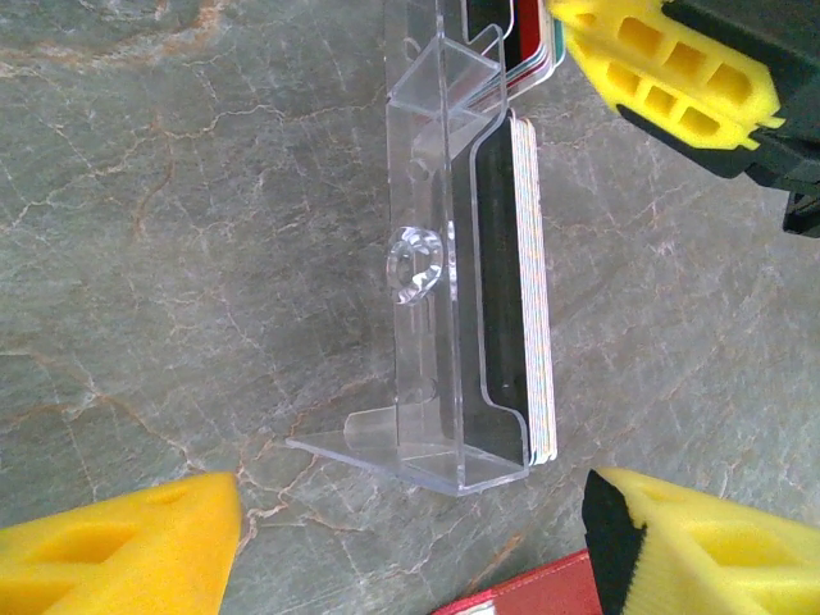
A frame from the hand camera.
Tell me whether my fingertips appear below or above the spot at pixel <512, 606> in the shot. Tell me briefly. The fingertips appear above the spot at pixel <512, 606> in the shot.
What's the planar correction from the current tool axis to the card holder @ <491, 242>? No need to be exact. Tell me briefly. The move is 2 cm right and 3 cm up.
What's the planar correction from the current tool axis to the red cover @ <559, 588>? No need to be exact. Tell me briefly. The move is 7 cm right and 15 cm down.
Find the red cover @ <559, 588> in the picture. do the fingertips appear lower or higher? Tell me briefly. In the picture, the fingertips appear higher than the red cover @ <559, 588>.
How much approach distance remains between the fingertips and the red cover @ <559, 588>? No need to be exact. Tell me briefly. Looks like 8 cm.
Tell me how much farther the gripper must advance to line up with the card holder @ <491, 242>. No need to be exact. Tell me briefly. Approx. 4 cm.
